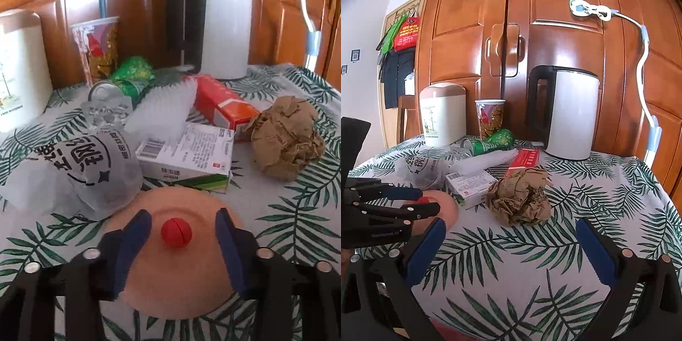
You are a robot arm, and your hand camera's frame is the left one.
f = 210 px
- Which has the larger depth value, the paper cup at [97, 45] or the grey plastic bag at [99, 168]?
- The paper cup.
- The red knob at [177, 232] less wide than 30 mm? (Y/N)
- Y.
